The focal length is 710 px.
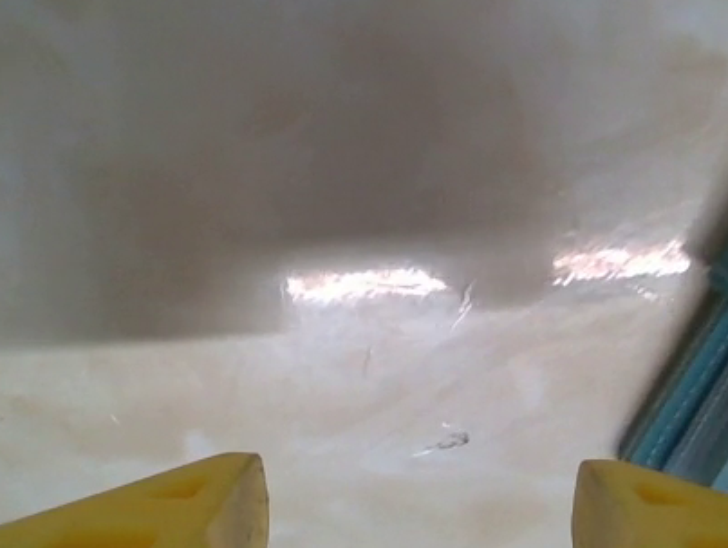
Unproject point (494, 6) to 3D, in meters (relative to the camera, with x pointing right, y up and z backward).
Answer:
(0.018, 0.036, -0.093)

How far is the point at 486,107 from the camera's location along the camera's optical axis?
0.100 m

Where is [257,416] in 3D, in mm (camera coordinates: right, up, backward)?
(-18, -24, -123)

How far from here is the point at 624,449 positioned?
0.427 ft

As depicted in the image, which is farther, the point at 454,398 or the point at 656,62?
the point at 454,398

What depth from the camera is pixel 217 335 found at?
0.116 m

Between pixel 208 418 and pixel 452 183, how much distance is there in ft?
0.188

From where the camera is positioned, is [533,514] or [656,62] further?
[533,514]

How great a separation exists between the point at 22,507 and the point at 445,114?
10.0 cm

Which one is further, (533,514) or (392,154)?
(533,514)

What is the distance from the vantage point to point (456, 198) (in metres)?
0.106

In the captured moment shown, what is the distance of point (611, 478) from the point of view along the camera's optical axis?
0.083 metres

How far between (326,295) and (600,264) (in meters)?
0.044

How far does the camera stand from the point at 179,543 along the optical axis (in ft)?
0.234

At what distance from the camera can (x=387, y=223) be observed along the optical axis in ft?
0.353

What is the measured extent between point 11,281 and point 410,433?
0.068 m

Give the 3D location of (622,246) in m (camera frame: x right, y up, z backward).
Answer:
(0.041, 0.004, -0.111)

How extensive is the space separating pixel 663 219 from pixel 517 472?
54 mm

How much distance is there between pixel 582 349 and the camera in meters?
0.120

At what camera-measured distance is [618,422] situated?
0.417 ft

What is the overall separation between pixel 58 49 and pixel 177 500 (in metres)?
0.059
